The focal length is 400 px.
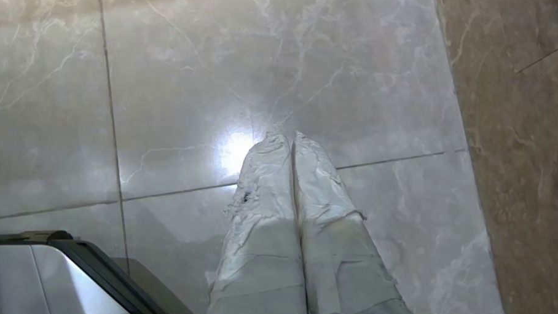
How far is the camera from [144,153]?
0.641 metres

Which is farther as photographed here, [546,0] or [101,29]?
[101,29]

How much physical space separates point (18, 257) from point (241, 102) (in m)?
0.401

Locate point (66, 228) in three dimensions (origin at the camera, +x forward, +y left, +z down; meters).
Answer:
(0.618, 0.346, 0.116)

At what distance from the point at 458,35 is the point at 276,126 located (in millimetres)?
318

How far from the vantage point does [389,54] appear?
0.684 metres

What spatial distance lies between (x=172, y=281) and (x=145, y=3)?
0.465m

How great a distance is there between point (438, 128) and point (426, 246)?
0.191 meters

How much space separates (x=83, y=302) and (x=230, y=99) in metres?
0.393

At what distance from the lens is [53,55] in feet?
2.116

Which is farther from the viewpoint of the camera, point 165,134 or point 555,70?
point 165,134

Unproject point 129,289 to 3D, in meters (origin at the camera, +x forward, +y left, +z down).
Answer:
(0.418, 0.164, 0.144)

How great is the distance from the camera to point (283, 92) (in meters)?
0.669

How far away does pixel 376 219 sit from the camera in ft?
2.111

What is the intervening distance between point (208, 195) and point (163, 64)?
23.3cm

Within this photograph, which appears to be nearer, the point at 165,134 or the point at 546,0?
the point at 546,0

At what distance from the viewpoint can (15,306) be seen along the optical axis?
0.357m

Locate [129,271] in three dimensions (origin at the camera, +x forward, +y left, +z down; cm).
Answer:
(61.7, 24.2, 18.4)

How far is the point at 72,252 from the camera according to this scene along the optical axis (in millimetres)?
368

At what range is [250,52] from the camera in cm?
67.4

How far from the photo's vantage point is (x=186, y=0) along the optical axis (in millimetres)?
675
